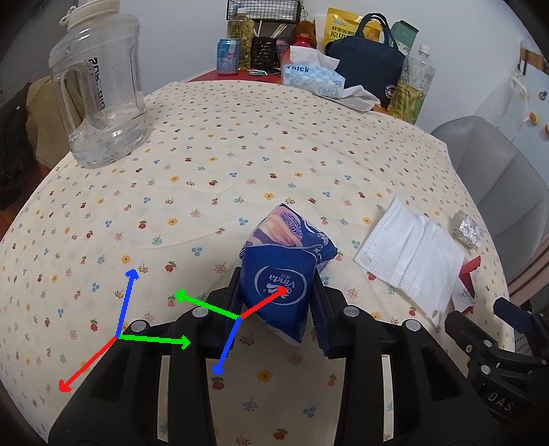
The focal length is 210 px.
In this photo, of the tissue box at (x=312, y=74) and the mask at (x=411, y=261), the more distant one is the tissue box.
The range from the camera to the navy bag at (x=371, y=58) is 0.392 m.
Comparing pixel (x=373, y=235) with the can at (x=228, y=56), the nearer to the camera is pixel (x=373, y=235).
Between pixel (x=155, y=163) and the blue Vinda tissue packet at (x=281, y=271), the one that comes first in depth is the blue Vinda tissue packet at (x=281, y=271).
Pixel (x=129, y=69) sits 0.148 m from the camera.
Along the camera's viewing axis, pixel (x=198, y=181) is 0.182 m out.
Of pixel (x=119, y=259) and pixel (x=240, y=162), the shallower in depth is pixel (x=119, y=259).
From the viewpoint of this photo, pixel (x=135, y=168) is 0.186 m away.
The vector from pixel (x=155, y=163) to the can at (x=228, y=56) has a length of 0.461 m.
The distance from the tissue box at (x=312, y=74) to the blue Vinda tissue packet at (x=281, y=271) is 0.453 m.
